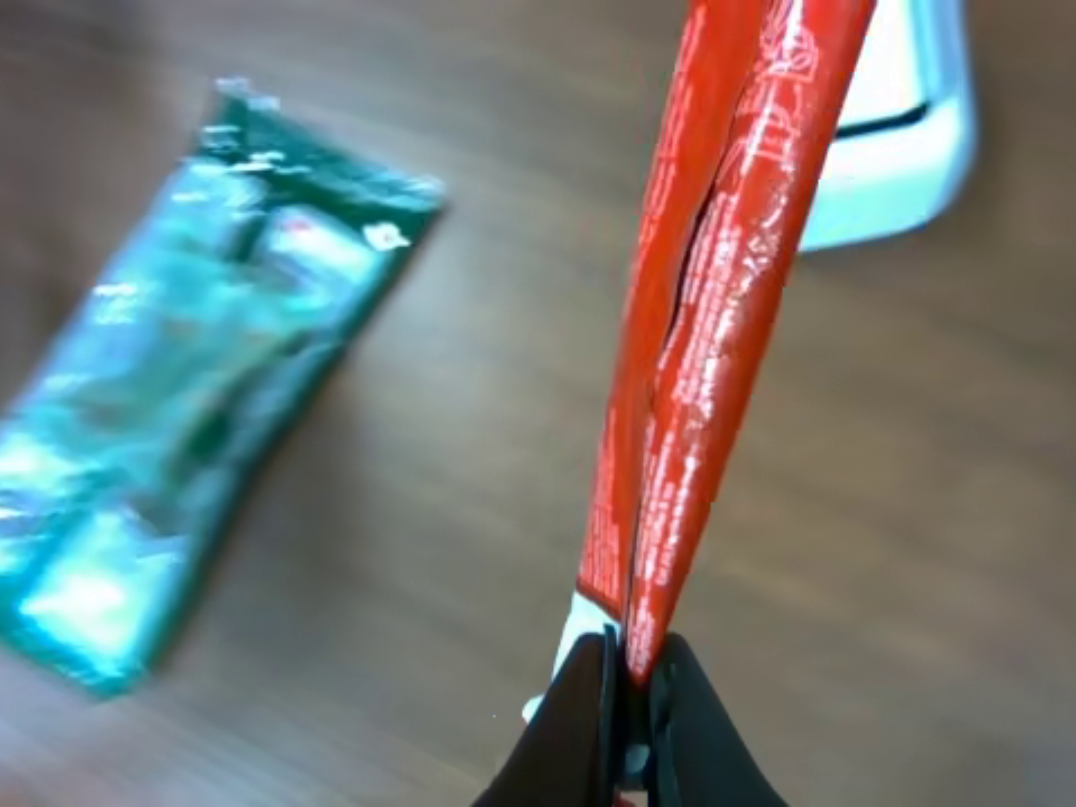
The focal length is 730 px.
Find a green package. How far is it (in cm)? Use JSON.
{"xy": [79, 518], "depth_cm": 35.7}
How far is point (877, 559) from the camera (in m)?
0.335
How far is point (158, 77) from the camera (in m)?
0.415
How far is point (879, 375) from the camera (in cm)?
35.0
